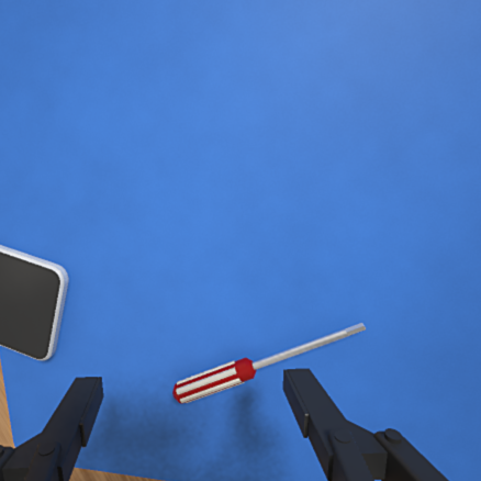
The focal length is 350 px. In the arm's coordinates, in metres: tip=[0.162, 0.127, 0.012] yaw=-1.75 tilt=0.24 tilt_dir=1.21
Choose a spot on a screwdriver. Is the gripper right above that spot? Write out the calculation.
Screwdriver: pixel (246, 369)
Going straight down, the gripper lands at: (220, 311)
Gap right in the image ≈ 0.018 m
Gap up in the image ≈ -0.030 m
Image right, in the arm's axes = (cos(yaw), sin(yaw)) = (cos(-1.75), sin(-1.75)) = (-0.178, -0.984)
Image up, in the arm's axes = (-sin(yaw), cos(yaw)) = (0.984, -0.178)
Move = gap right * image right + gap up * image up = 0.018 * (-0.178, -0.984) + (-0.030) * (0.984, -0.178) = (-0.033, -0.012) m
Goal = tip + move = (0.162, 0.127) + (-0.033, -0.012) = (0.129, 0.115) m
Distance to move = sqrt((-0.033)^2 + (-0.012)^2) = 0.035 m
Lined up (within 0.02 m)? 0.035 >= 0.02, so no
